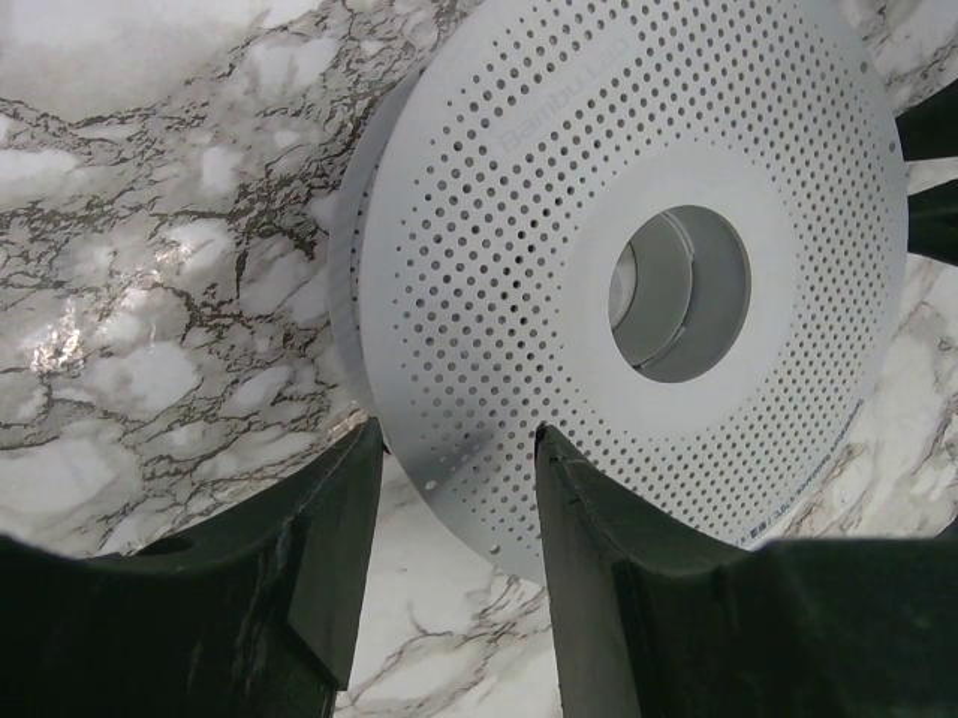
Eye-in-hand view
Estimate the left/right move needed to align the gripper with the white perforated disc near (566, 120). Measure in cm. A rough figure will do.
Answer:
right 3 cm
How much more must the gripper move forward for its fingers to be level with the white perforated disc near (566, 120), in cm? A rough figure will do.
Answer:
7 cm
